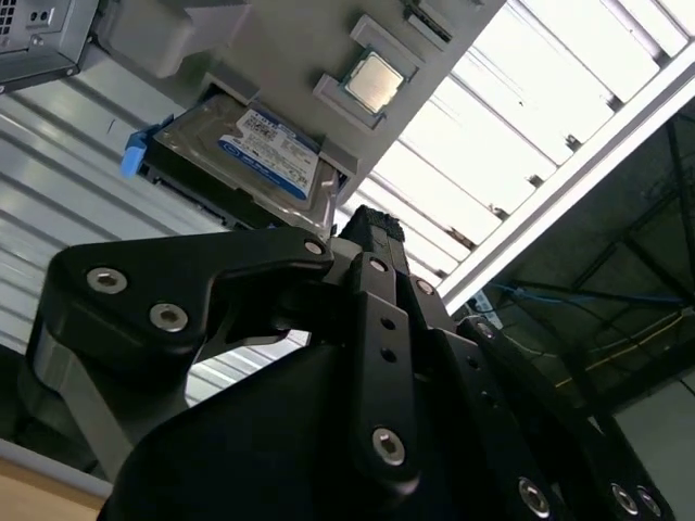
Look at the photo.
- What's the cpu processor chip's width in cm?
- Approx. 3.4 cm
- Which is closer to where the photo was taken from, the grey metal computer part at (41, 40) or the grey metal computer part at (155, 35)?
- The grey metal computer part at (155, 35)
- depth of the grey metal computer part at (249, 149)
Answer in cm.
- Approx. 25.5 cm
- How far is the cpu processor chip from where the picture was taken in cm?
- Approx. 31.3 cm
